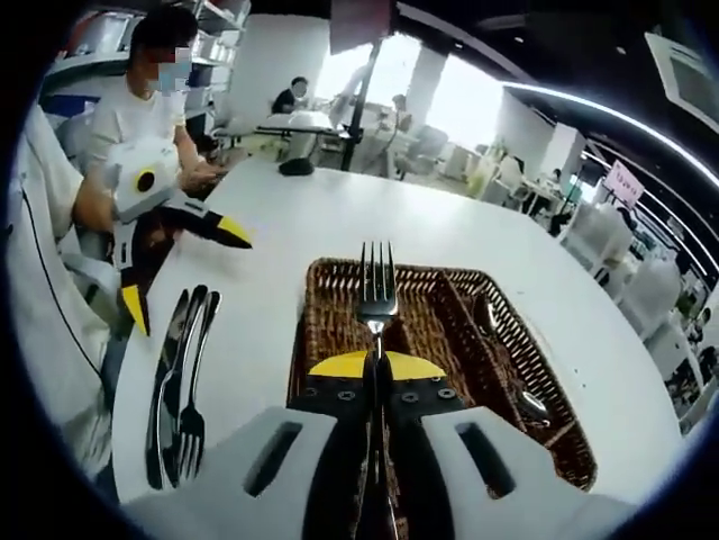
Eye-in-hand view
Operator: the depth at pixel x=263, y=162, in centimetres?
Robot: 59.5
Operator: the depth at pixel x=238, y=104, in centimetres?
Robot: 281.7
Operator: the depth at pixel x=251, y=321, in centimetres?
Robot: 21.8
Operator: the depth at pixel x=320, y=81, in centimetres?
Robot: 298.9
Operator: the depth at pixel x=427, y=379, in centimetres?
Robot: 8.3
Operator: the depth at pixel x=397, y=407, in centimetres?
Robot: 6.6
